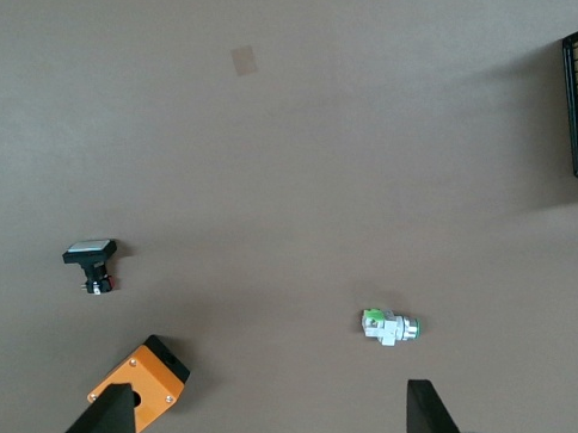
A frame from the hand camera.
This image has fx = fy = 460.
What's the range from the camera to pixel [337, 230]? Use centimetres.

54.1

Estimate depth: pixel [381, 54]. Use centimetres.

50.5

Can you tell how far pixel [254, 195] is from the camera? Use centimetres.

53.9

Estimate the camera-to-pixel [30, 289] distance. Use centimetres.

57.4

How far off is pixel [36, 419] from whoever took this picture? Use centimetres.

60.5

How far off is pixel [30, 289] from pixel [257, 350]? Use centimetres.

28.9

